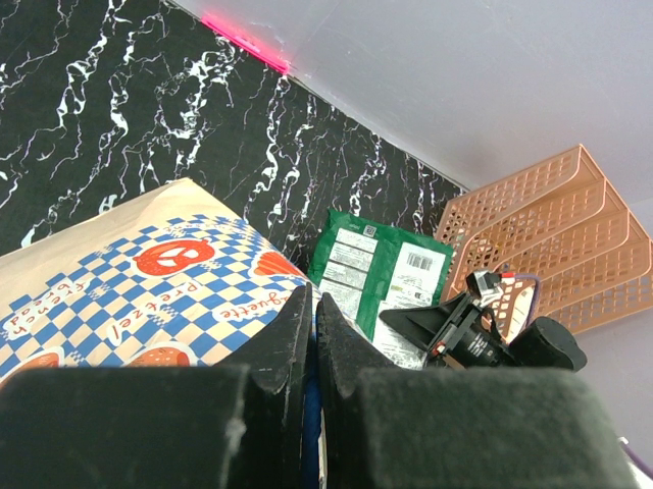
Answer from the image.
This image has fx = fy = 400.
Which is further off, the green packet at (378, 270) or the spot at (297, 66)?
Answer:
spot at (297, 66)
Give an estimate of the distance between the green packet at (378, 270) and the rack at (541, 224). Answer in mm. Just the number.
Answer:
367
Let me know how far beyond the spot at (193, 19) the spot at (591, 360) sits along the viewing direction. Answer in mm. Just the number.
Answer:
212
